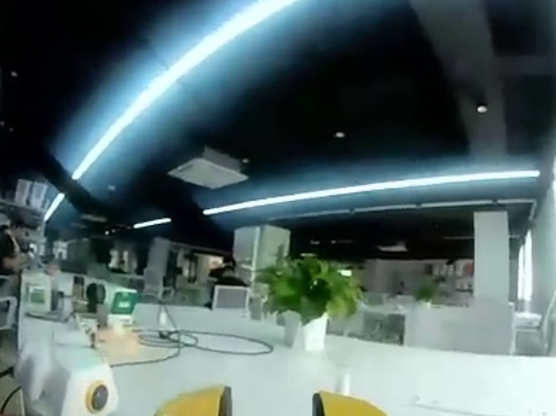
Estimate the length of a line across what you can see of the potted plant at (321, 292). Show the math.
Real size ≈ 24.5 cm
Endpoints: (284, 314), (350, 276)
Apparent size = √((350 - 284)² + (314 - 276)²) = 76 px
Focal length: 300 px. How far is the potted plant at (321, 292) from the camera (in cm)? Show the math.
Depth = focal length × real size / apparent size = 300 × 24.5 / 76 = 96.7 cm
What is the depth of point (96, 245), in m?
4.944
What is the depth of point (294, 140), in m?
3.259
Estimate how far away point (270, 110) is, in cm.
278.6
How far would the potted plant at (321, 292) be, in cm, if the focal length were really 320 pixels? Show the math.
Depth = focal length × real size / apparent size = 320 × 24.5 / 76 = 103.2 cm
